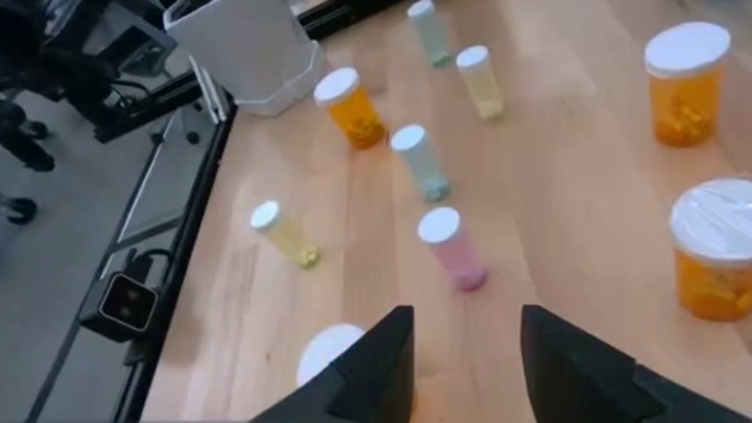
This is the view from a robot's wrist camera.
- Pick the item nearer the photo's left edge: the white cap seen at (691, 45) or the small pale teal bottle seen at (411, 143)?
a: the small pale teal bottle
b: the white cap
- a
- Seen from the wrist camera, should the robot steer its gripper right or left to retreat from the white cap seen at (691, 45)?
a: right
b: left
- b
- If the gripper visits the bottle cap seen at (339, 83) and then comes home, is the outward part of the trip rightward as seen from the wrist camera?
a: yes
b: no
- b
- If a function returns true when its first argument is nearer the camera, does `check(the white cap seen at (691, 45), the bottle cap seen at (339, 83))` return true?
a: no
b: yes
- b
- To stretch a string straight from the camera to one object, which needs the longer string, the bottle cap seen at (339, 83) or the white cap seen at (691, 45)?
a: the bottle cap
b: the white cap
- a
